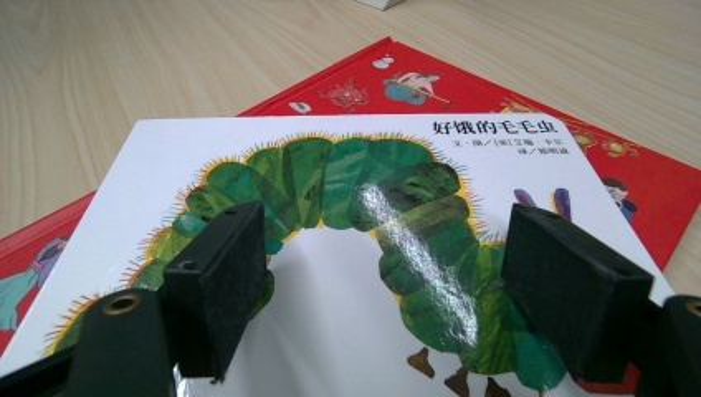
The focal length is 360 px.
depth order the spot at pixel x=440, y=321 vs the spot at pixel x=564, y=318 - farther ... The spot at pixel x=440, y=321.
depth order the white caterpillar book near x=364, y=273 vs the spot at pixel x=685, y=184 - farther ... The spot at pixel x=685, y=184.
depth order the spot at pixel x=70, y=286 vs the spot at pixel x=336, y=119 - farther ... The spot at pixel x=336, y=119.
